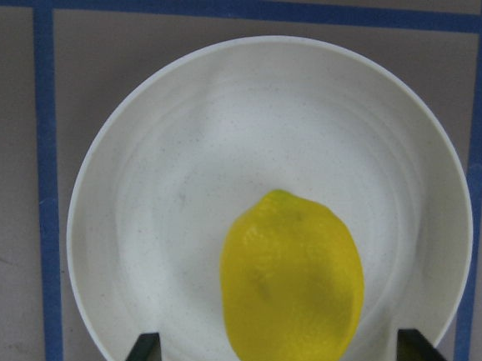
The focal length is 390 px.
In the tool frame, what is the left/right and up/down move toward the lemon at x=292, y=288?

Right 0.005 m, up 0.025 m

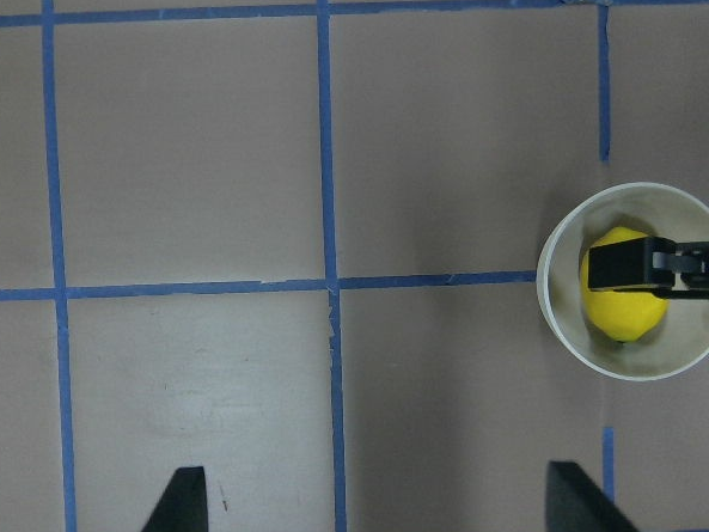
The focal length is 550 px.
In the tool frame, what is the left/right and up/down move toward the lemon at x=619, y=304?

Right 0.213 m, up 0.005 m

